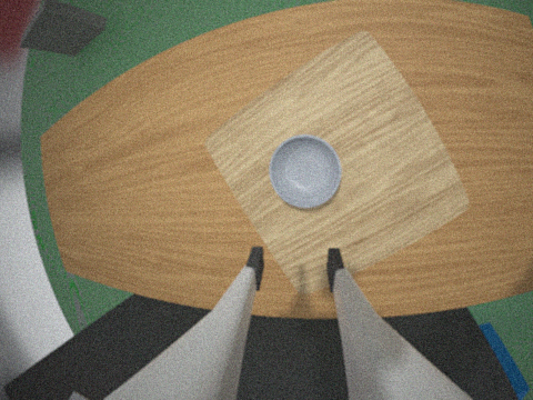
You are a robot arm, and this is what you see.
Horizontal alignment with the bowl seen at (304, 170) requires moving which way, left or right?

Pretty sure it's right.

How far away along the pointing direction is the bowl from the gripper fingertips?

Roughly 21.7 cm.

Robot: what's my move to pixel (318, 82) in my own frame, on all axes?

3.0 cm to the right, 12.7 cm up and 23.5 cm forward to reach pixel (318, 82).

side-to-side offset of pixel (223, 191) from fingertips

Something like 11.8 cm to the left.

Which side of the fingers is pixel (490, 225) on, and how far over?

From here, 30.5 cm to the right.

